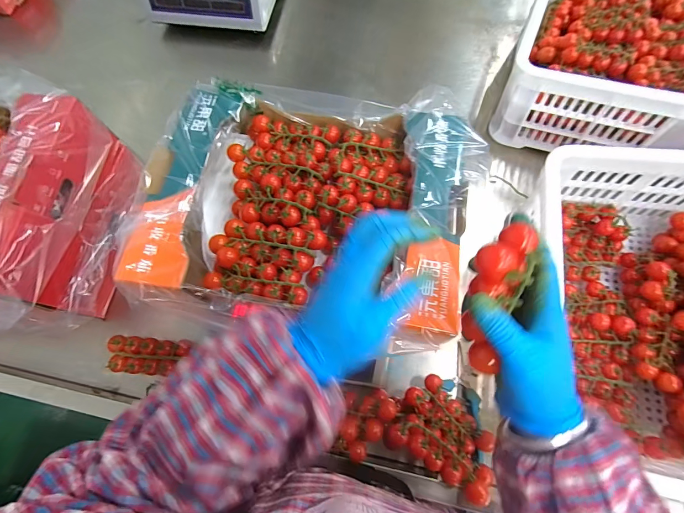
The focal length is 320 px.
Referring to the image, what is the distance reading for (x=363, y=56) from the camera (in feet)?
2.420

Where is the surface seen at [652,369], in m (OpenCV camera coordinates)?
(0.417, 0.152, 0.433)

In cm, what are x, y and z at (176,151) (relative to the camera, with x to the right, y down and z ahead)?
(-21.1, -13.4, 41.2)

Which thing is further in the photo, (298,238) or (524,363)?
(298,238)

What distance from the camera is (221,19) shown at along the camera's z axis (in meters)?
0.731

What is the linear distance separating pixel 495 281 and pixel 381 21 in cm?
78.9

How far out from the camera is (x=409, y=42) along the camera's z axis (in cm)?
75.4

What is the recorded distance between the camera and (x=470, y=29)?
767 mm

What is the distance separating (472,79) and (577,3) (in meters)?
0.227

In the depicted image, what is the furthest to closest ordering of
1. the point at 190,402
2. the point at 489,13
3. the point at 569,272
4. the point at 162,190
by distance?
the point at 489,13
the point at 569,272
the point at 162,190
the point at 190,402

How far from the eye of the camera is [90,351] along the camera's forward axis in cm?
55.3

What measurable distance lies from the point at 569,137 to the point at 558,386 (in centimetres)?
53.5

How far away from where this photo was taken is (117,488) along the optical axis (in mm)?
207

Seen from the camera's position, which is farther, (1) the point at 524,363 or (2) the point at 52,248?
(2) the point at 52,248

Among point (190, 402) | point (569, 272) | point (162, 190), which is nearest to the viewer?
point (190, 402)

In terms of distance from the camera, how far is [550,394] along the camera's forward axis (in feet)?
0.741

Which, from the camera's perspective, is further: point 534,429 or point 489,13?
point 489,13

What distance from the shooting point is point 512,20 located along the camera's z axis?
0.763 m

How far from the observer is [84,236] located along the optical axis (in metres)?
0.490

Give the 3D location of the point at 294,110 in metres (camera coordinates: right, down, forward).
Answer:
(-0.069, -0.212, 0.468)

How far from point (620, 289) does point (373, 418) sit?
43.5 centimetres

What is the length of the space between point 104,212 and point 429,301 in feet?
1.715

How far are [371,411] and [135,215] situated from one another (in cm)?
38.8
